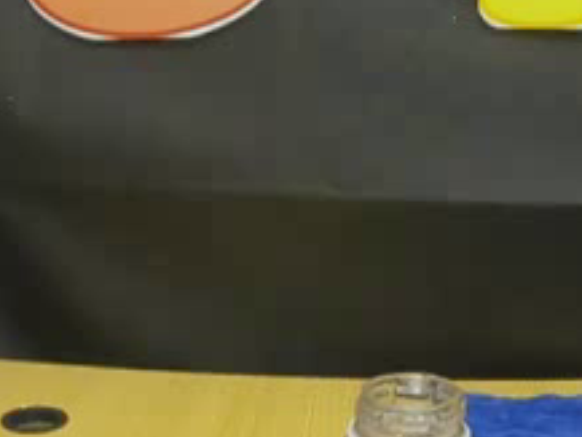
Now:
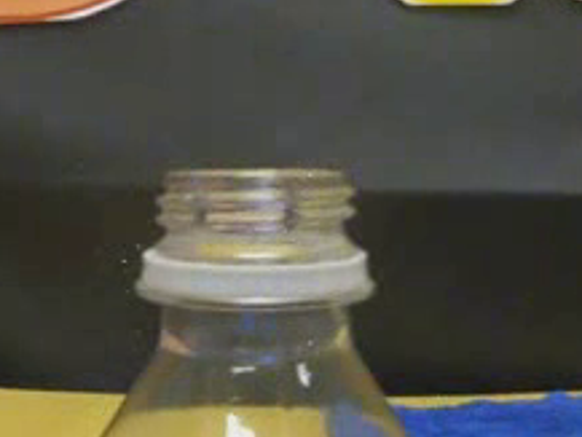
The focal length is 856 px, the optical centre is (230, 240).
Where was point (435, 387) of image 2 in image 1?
[512, 375]
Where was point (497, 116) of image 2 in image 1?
[574, 135]
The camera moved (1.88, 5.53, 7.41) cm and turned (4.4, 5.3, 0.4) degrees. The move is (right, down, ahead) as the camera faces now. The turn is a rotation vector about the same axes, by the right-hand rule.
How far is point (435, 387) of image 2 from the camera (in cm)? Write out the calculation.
Same point in image 1: (512, 375)
Lens distortion: too large to triangulate
Depth by eye ≈ 62.0 cm
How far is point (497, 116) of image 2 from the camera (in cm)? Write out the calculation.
Same point in image 1: (574, 135)
Lens distortion: too large to triangulate
Depth by eye ≈ 58.9 cm
